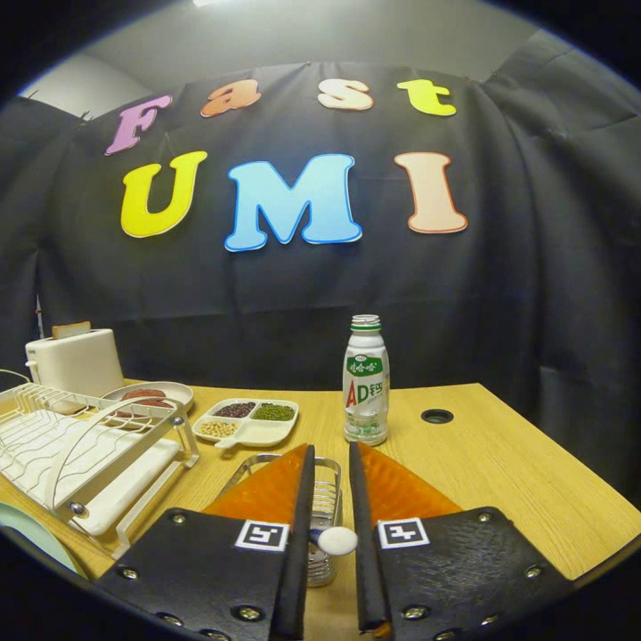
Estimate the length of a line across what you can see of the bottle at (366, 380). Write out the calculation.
Physical span: about 5.9 cm
Edge pixels: (342, 380), (389, 380)
Span in the image = 389 - 342 = 47 px
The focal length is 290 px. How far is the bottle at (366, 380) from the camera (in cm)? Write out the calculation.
Depth = focal length * physical span / span in the image = 290 * 5.9 / 47 = 36.4 cm
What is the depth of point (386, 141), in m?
0.651
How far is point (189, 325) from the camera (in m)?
0.700
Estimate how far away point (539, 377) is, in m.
0.648
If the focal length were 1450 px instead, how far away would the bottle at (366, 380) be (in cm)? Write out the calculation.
Depth = focal length * physical span / span in the image = 1450 * 5.9 / 47 = 182.0 cm
